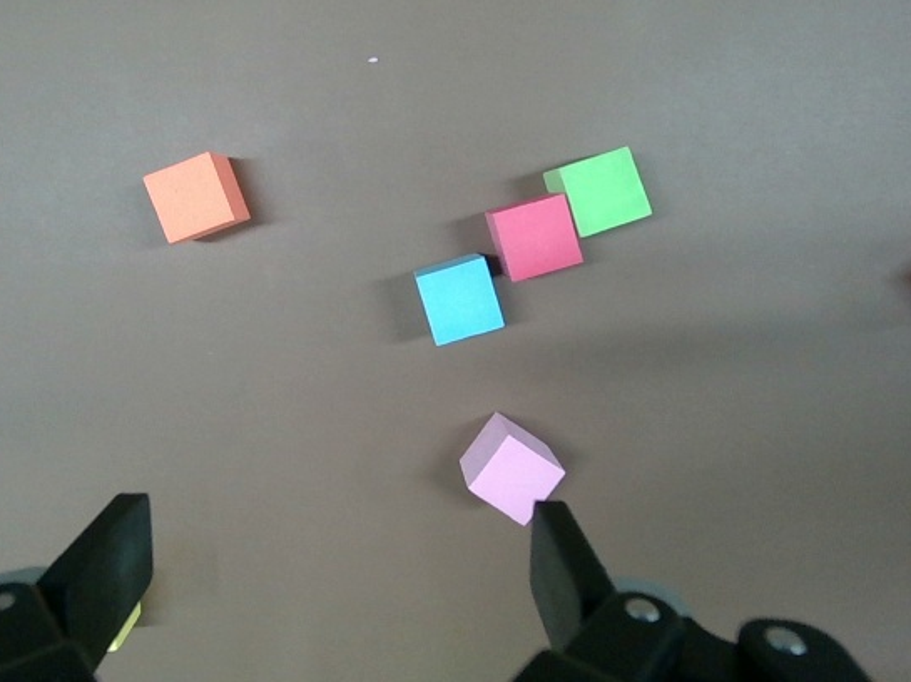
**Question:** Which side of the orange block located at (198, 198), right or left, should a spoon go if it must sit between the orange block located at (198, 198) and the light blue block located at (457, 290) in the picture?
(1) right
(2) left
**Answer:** 1

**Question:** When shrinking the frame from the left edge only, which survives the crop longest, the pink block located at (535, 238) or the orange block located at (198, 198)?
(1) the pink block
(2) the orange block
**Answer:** 1

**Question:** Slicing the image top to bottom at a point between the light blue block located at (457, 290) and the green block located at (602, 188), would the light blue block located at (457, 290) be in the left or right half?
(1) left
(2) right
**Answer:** 1

